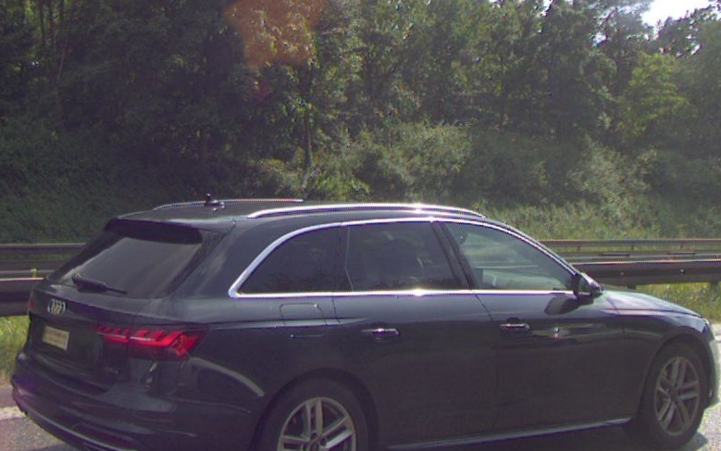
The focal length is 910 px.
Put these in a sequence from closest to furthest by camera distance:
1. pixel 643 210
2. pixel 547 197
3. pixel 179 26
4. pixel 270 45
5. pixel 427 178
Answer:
pixel 270 45 → pixel 179 26 → pixel 427 178 → pixel 547 197 → pixel 643 210

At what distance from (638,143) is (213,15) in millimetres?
37087

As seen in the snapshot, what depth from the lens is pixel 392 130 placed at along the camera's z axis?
59.2 m

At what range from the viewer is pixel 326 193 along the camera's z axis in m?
43.6

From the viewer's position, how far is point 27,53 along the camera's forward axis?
147 ft

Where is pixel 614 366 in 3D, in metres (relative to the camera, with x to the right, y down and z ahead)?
(1.46, 0.80, 5.88)

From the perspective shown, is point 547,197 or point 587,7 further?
point 587,7

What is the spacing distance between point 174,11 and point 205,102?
3.74m

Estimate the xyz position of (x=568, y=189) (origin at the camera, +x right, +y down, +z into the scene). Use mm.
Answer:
(11506, -2057, 55739)

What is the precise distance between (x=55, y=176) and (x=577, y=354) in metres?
31.8

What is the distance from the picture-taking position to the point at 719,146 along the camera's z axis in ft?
242

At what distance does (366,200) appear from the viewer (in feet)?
147

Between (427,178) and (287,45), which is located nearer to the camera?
(287,45)

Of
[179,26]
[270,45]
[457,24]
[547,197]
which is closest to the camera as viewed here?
[270,45]

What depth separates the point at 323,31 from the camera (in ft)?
133

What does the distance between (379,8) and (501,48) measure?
31.7 ft

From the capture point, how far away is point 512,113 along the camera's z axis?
67755 millimetres

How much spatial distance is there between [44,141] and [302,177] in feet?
41.2

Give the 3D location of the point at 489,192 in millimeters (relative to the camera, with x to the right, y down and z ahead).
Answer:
(6443, -1695, 50173)

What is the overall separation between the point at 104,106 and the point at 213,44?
837 cm

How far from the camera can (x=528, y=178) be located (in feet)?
171

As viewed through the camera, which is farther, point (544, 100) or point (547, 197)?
point (544, 100)

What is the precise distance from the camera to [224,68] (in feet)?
120
